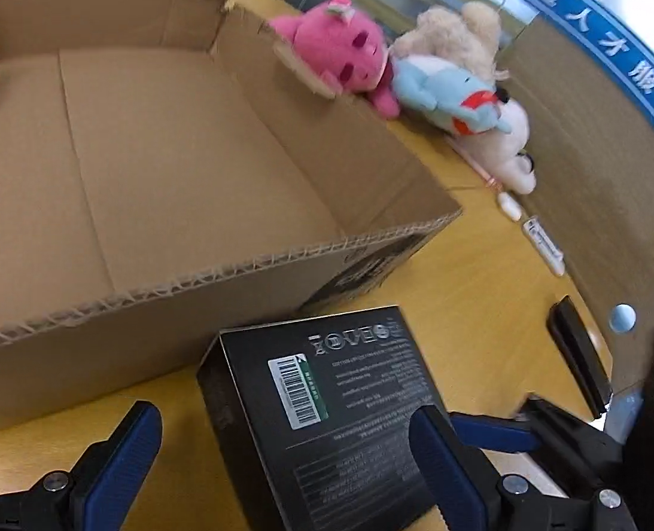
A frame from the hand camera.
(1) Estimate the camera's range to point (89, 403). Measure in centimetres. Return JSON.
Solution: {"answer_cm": 12.0}
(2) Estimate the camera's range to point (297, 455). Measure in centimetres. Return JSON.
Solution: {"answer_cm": 12.0}
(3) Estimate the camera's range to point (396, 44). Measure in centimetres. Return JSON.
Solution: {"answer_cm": 59.5}
